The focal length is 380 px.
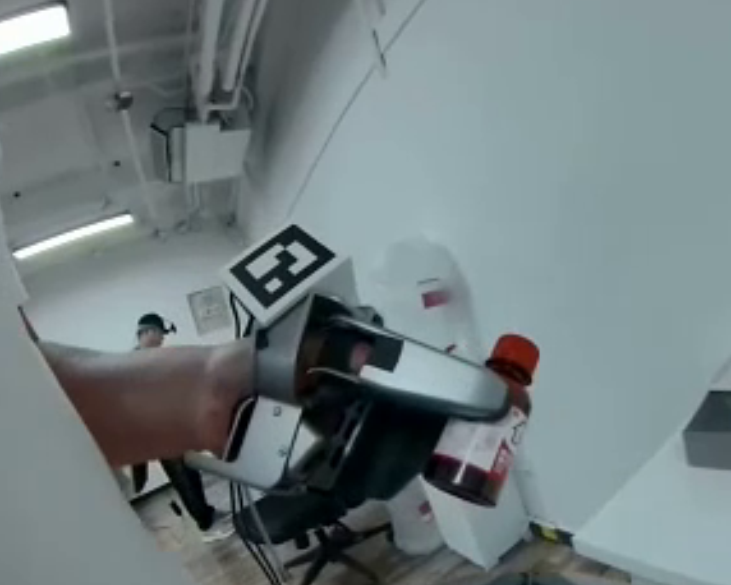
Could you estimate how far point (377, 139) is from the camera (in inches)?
63.13

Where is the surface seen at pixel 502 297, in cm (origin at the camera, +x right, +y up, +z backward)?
(39.3, -0.6, -110.7)

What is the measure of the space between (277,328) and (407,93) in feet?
4.454

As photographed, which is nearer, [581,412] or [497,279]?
[581,412]

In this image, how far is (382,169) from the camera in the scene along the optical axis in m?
1.616

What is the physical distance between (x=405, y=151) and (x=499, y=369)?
134.4 centimetres

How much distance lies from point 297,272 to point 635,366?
0.819 m

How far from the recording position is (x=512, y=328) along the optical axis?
109.0cm

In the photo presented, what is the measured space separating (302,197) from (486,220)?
1.687 meters

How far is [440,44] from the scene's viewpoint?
45.58 inches

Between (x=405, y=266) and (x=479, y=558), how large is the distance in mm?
1044

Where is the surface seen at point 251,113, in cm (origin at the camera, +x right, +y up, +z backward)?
(-86.3, 127.4, -294.8)

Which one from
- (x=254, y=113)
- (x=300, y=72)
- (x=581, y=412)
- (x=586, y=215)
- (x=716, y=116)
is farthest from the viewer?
(x=254, y=113)

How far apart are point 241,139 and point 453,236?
2.301 m

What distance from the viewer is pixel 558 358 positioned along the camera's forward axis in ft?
3.092

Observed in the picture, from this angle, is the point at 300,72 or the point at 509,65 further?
the point at 300,72

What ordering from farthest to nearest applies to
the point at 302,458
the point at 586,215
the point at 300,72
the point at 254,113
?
the point at 254,113 > the point at 300,72 > the point at 586,215 > the point at 302,458

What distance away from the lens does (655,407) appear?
67.9 cm

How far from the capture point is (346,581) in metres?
1.395

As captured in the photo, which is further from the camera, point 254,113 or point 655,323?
point 254,113

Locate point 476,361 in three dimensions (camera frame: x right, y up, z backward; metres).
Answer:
(0.370, -0.232, -1.287)

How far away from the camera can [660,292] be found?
64.2 centimetres

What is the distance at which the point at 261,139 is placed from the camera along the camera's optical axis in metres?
3.241
